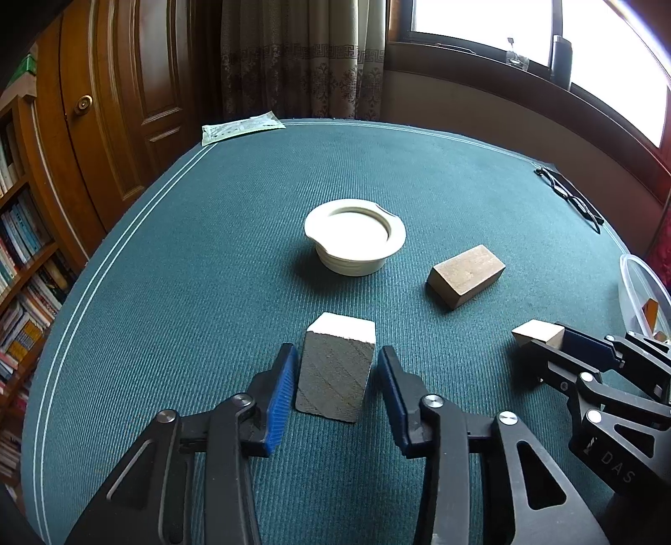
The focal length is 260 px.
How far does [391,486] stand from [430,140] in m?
0.46

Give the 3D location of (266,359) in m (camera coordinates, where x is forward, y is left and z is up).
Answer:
(0.127, 0.036, -0.039)

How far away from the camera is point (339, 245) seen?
0.15 meters

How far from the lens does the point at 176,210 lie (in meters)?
0.22

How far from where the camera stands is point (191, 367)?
12.0cm

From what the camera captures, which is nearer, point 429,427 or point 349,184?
point 429,427

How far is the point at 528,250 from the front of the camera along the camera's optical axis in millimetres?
196

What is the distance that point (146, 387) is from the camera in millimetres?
108

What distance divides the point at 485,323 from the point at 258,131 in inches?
16.85

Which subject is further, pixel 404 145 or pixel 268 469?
pixel 404 145

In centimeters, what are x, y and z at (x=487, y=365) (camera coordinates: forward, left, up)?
(12.5, -8.7, -4.7)

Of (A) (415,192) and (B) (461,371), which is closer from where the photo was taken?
(B) (461,371)

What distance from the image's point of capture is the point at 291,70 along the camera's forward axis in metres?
0.64

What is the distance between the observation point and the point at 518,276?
6.78 inches

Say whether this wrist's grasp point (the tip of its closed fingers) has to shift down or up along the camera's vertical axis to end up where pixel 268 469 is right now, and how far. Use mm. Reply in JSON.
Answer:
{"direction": "down", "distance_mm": 47}

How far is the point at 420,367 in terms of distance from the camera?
0.13 metres

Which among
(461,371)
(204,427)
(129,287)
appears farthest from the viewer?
(129,287)

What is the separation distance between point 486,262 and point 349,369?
0.12 m

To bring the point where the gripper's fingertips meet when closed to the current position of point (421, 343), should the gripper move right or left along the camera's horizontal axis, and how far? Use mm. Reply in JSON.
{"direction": "right", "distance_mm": 48}

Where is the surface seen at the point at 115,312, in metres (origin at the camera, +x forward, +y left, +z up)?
(0.137, 0.162, -0.020)

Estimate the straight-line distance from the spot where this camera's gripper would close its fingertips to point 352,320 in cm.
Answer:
1.9

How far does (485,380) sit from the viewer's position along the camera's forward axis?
120mm

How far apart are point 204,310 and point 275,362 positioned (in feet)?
0.23

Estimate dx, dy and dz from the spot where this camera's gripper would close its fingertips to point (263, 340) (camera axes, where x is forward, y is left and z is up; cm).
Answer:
(0.4, 3.9, 0.5)

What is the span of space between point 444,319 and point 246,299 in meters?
0.12

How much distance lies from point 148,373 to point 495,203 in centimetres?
35.1

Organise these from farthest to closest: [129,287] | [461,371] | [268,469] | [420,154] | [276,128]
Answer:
[276,128]
[420,154]
[129,287]
[461,371]
[268,469]
